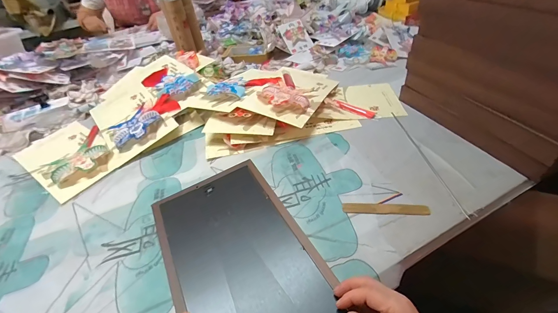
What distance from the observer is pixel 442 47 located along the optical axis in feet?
1.769

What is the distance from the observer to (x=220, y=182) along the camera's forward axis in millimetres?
507

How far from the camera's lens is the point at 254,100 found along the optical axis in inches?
26.82

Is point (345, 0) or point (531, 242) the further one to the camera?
point (345, 0)

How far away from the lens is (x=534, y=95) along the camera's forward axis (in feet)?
1.422

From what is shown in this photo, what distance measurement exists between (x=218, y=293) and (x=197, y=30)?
1.023 m

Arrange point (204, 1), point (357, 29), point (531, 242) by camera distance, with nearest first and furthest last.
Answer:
point (531, 242) < point (357, 29) < point (204, 1)

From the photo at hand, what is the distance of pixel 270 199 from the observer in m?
0.466

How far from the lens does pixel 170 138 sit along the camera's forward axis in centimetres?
71.4

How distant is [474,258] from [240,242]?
63.9 centimetres

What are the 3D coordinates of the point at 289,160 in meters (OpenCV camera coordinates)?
(0.023, 0.009, 0.599)

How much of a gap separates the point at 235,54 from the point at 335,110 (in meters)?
0.574

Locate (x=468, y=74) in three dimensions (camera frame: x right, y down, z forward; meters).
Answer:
(0.371, -0.160, 0.515)

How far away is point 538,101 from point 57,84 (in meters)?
1.378

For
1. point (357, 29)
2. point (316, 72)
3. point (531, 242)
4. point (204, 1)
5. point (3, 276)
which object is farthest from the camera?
point (204, 1)

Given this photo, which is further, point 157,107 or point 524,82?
point 157,107

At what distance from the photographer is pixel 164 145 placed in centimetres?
71.2

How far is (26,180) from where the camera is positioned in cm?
66.7

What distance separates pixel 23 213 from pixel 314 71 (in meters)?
0.846

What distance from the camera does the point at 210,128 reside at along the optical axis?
68.2 centimetres

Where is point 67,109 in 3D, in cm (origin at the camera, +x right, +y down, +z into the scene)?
(-68.7, -15.2, 88.2)

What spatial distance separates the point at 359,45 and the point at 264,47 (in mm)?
365

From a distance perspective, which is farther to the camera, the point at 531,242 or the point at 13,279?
the point at 531,242
